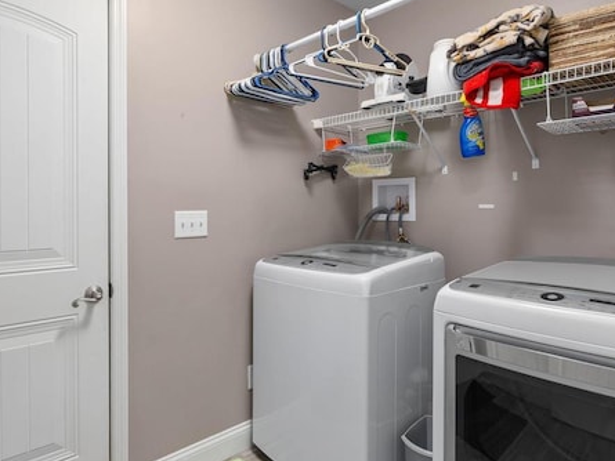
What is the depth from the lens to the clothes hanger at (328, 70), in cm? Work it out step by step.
Opposite edges: (289, 74), (363, 74)
Physical size across the view ≈ 32.9 cm
Apparent size = 363 - 289 = 74 px
Focal length ≈ 420 px
Depth = focal length × physical size / apparent size = 420 × 32.9 / 74 = 186.7 cm
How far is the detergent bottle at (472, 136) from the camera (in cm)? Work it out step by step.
Opposite edges: (469, 107), (473, 158)
Physical size across the view ≈ 23.7 cm
Apparent size = √((473 - 469)² + (158 - 107)²) = 51 px
Depth = focal length × physical size / apparent size = 420 × 23.7 / 51 = 195.2 cm
